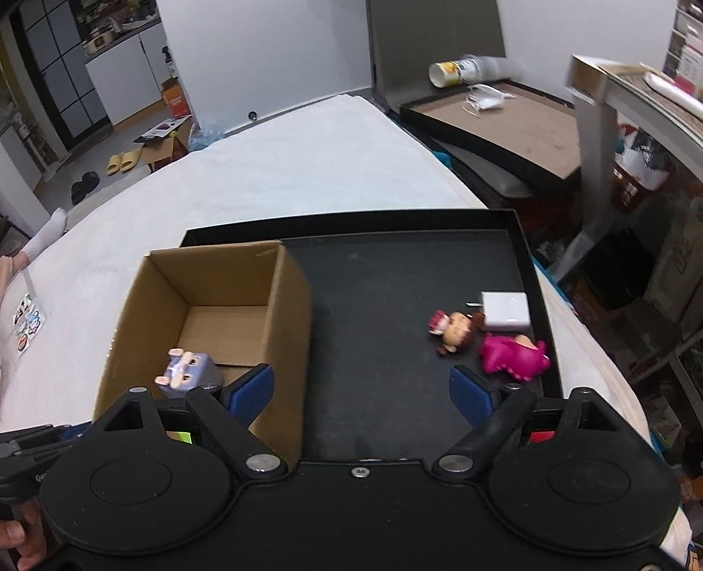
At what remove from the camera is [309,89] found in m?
1.381

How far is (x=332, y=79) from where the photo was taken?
4.545 feet

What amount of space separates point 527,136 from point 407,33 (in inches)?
14.64

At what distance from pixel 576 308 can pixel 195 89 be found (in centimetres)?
163.6

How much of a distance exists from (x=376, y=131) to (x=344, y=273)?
302 mm

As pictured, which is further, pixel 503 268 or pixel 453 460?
pixel 503 268

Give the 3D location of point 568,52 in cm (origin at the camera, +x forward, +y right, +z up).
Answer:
(50.8, 50.1, 57.2)

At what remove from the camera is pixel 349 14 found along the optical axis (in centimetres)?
112.5

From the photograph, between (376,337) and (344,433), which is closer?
(344,433)

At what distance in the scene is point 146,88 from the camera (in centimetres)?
174.6

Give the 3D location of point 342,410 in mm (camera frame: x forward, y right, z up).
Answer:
(279, -16, -107)

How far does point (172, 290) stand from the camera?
1.009ft

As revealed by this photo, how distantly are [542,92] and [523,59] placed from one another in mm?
133

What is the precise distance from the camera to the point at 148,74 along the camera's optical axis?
1.666m

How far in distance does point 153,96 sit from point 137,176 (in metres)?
1.101

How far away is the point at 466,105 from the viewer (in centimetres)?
61.5

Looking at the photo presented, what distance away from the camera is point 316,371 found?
0.301 m

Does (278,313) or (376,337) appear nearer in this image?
(278,313)

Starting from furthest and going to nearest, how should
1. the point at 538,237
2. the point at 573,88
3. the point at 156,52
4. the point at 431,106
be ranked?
the point at 156,52, the point at 538,237, the point at 431,106, the point at 573,88

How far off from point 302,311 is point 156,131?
1525 millimetres

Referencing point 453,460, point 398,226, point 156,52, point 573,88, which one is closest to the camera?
point 453,460

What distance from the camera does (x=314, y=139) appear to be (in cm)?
52.4

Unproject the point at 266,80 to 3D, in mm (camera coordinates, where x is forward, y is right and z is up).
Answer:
(1254, -436, 980)
